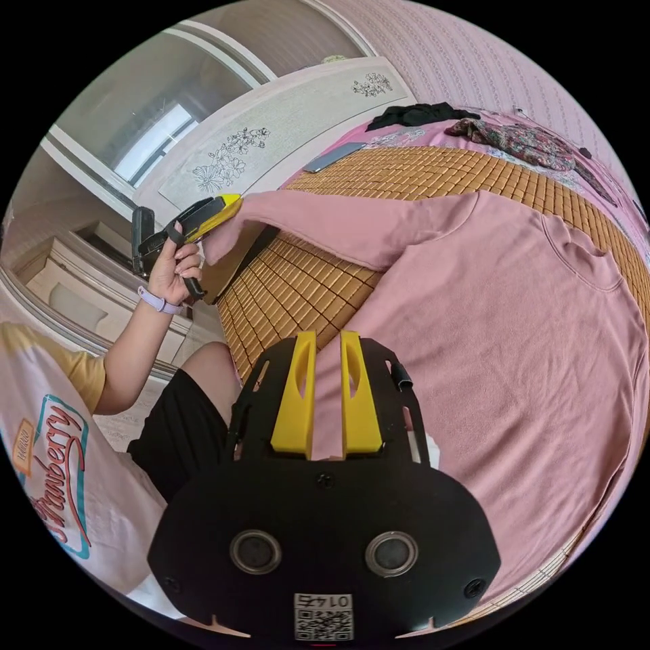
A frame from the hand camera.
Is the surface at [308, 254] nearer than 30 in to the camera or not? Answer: Yes.
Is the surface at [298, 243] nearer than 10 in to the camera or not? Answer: No.
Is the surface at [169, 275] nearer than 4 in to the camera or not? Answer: No.
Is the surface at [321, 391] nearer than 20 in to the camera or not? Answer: Yes.
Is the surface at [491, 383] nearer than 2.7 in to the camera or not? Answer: No.
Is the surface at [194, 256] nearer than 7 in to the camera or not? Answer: No.
